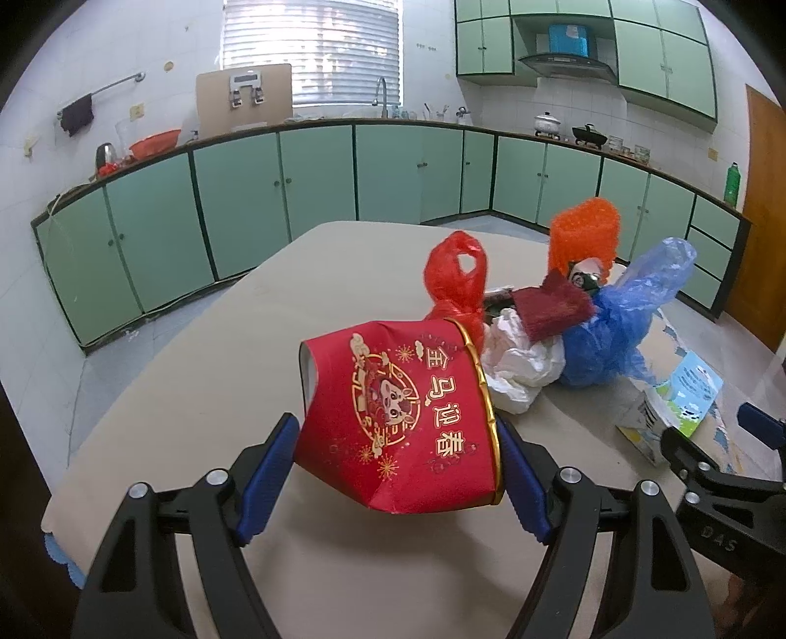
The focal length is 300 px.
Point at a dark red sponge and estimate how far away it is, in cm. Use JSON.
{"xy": [552, 304], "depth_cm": 16.4}
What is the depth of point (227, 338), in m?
0.242
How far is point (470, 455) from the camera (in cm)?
9.8
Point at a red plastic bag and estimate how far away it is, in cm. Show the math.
Position in the image: (454, 277)
Edges: (424, 288), (484, 292)
Size in the image = √((484 − 424)² + (292 − 288)²) = 60 px
Actual size ≈ 3.8 cm
Depth = focal length × actual size ÷ size in the image = 300 × 3.8 ÷ 60 = 19.0 cm
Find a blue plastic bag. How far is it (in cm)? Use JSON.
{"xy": [619, 324], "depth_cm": 14.9}
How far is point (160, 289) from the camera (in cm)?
112.4
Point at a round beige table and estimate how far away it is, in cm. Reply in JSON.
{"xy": [196, 383], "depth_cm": 19.7}
